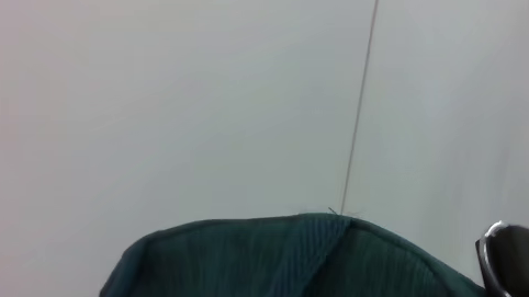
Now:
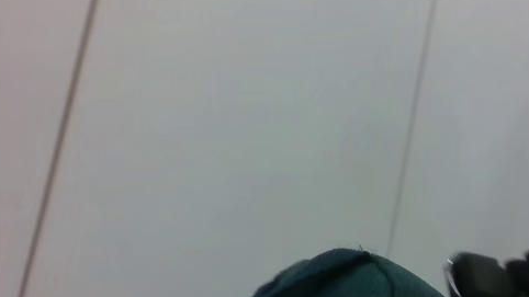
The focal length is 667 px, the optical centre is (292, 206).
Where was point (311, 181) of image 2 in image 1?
[252, 120]
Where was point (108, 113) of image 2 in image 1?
[0, 34]
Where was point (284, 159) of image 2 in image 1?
[222, 94]
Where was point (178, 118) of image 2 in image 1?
[91, 43]
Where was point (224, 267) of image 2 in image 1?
[154, 220]
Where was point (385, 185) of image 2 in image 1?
[335, 125]
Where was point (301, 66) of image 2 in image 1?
out of view
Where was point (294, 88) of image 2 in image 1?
[231, 10]
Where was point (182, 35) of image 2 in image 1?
out of view
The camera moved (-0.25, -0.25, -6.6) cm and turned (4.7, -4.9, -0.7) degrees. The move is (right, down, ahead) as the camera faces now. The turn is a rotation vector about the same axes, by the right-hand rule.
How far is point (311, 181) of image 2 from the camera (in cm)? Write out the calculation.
In image 1: (252, 120)
Lens distortion: small
Without the rotation = (252, 120) rotated by (-4.7, 4.9, 0.7) degrees = (310, 175)
Shift in y = 175 - 181 = -6 px, too small to triangulate
Depth ≈ 60.2 cm
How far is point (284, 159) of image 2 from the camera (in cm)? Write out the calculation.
In image 1: (222, 94)
Lens distortion: small
Without the rotation = (222, 94) rotated by (-4.7, 4.9, 0.7) degrees = (281, 150)
Shift in y = 150 - 159 = -9 px, too small to triangulate
Depth ≈ 57.9 cm
